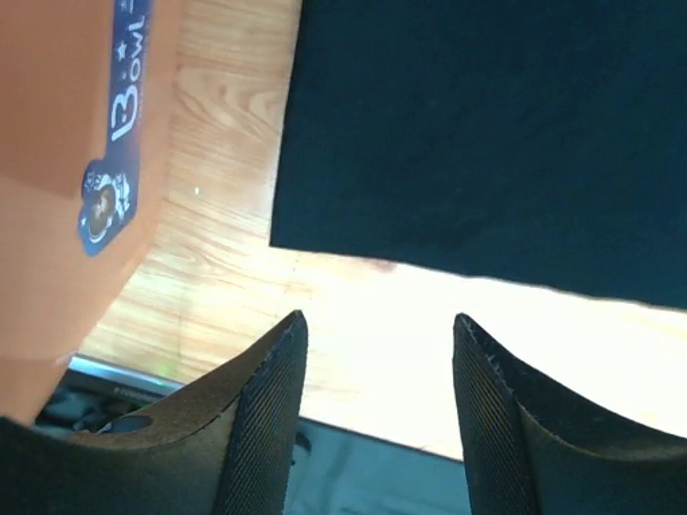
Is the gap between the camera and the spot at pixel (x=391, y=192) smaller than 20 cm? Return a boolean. false
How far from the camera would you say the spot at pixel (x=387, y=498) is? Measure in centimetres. 33.7 cm
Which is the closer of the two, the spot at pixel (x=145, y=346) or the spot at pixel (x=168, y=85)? the spot at pixel (x=168, y=85)
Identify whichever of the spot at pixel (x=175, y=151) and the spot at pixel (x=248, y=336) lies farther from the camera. the spot at pixel (x=248, y=336)
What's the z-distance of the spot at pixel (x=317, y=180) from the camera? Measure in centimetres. 24.5 cm
